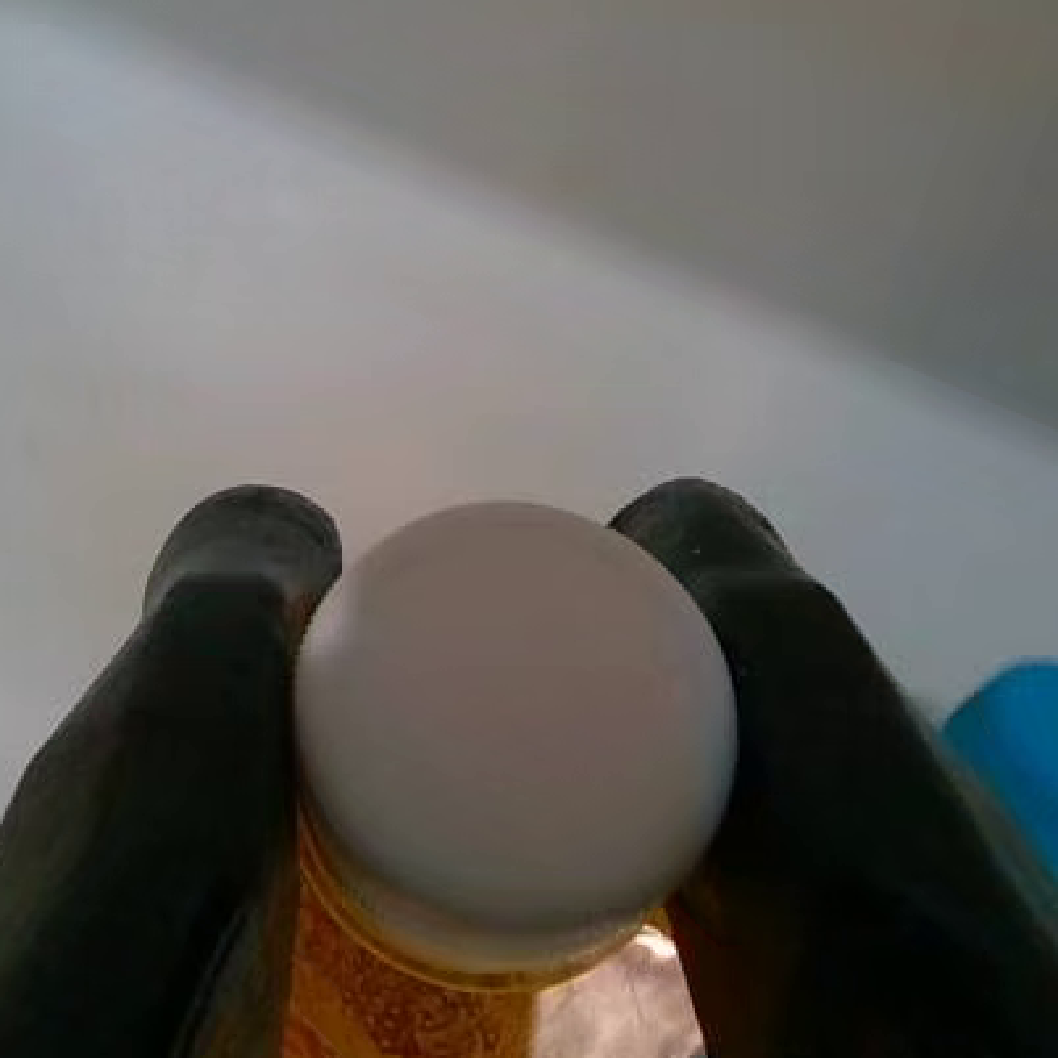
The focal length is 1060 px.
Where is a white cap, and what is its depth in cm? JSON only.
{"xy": [517, 704], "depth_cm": 6.7}
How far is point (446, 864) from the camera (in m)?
0.064
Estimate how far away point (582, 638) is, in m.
0.069
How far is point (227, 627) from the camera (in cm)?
7.1
